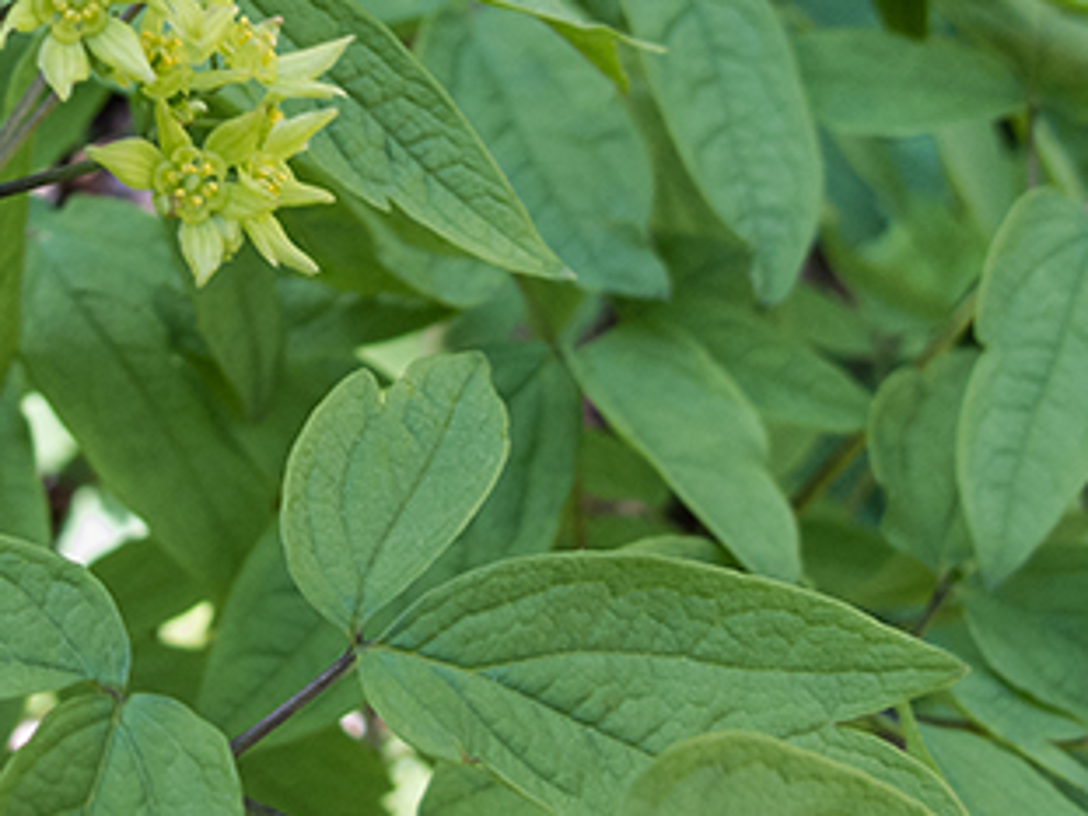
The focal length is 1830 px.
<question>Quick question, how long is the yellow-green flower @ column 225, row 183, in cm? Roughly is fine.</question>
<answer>2 cm</answer>
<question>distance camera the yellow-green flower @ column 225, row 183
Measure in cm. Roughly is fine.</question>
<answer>15 cm</answer>
